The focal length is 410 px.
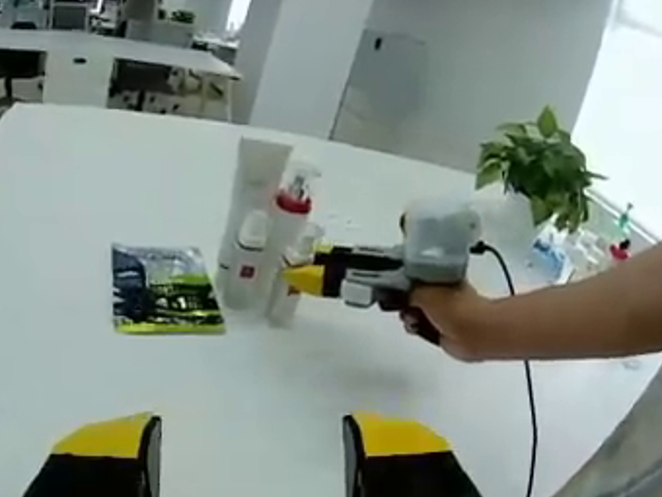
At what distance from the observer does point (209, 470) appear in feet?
0.91

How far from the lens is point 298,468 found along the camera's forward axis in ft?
1.01

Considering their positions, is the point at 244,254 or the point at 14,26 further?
the point at 14,26

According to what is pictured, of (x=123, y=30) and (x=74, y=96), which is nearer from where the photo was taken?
(x=74, y=96)

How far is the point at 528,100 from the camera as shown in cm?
243.9

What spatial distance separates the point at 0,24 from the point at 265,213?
11.889ft

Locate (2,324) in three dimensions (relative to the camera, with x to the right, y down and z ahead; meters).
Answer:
(-0.305, 0.078, 0.294)

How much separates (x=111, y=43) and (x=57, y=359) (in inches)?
109.41

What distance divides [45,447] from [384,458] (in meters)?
0.28

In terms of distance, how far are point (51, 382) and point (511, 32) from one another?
316.1 cm

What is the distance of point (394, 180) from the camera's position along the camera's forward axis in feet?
3.93

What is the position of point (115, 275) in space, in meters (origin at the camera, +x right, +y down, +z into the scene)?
(-0.240, 0.033, 0.417)

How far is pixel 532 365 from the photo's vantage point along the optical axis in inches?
22.59

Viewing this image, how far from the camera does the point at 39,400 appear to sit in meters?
0.26

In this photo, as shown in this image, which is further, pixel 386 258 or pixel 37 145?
pixel 37 145

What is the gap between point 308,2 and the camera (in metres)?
2.47

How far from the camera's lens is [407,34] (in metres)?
3.23

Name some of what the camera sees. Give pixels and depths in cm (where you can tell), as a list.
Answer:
- white table [92, 203]: 53.3 cm
- potted plant [540, 164]: 97.6 cm
- red collar [293, 205]: 44.9 cm
- small clear-capped bottle [244, 271]
- tall white tube [263, 174]: 42.4 cm
